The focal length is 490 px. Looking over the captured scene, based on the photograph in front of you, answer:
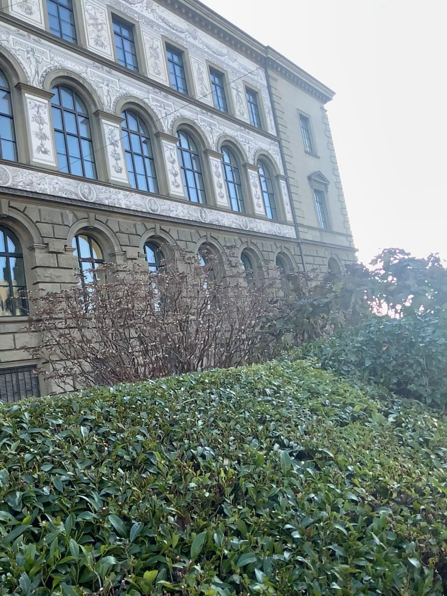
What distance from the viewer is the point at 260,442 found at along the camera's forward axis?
82.1 inches

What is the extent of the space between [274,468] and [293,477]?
0.08m

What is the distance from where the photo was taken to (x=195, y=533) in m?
1.43

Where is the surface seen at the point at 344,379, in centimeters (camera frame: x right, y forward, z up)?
(84, 340, -60)

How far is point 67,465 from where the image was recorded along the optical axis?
62.6 inches

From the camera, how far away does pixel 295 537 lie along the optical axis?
151cm

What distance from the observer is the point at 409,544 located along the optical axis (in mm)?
1624

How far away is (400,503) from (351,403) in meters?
1.02

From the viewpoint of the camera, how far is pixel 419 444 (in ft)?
8.32

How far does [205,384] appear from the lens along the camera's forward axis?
9.10 ft

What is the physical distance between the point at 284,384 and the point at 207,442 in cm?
104

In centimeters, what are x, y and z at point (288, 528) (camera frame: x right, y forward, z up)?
(21, 154, -74)

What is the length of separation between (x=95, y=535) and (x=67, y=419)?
674mm

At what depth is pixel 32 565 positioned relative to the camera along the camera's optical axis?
1.20 meters

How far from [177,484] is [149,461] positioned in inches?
6.3

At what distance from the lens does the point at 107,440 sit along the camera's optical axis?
6.07ft

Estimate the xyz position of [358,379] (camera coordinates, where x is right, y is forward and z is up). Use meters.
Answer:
(0.96, 3.47, -0.62)
